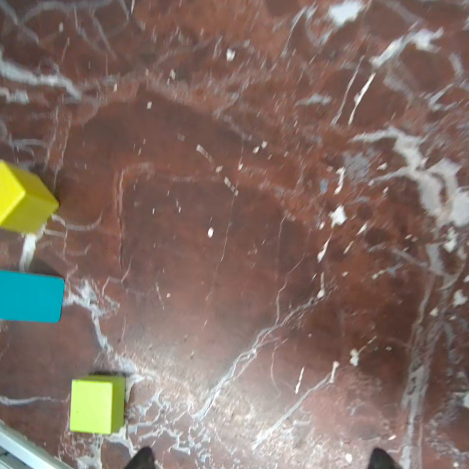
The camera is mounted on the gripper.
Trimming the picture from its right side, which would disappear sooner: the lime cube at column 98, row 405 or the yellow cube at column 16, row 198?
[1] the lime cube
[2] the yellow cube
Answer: [1]
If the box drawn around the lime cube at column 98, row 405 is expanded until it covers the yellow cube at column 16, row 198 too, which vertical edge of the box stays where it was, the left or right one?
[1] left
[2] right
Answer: [2]
